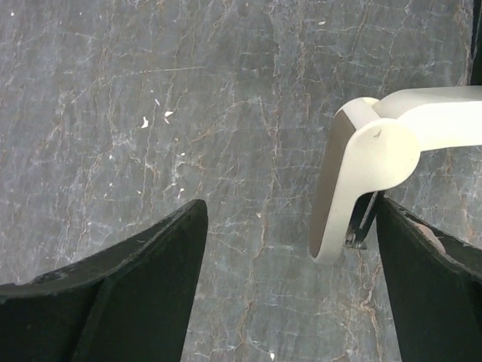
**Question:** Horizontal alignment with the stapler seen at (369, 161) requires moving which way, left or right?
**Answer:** right

